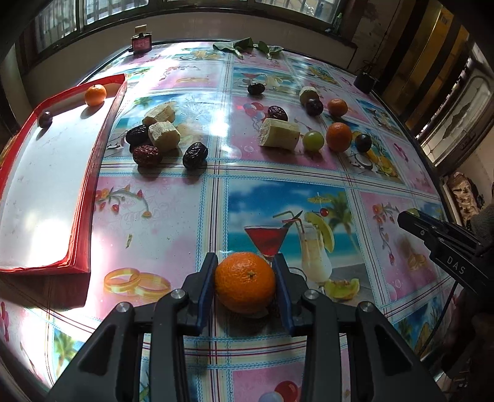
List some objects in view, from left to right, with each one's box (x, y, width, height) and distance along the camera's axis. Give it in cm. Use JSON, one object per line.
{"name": "dried red date", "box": [132, 145, 30, 23], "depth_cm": 14.6}
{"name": "cream-colored cut chunk", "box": [142, 103, 33, 23], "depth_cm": 16.8}
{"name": "cream-colored cut chunk", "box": [149, 122, 32, 31], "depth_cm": 15.3}
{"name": "green leaf", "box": [257, 41, 26, 19], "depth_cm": 37.2}
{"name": "cream-colored cut chunk", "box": [259, 118, 41, 33], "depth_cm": 17.4}
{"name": "cream-colored cut chunk", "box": [299, 86, 21, 19], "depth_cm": 24.0}
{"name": "green grape", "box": [302, 130, 22, 22], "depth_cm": 19.0}
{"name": "dark purple grape", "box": [305, 99, 19, 17], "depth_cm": 23.1}
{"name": "small black container", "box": [354, 71, 22, 23], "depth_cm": 37.9}
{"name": "dark purple grape", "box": [355, 134, 17, 19], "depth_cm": 21.8}

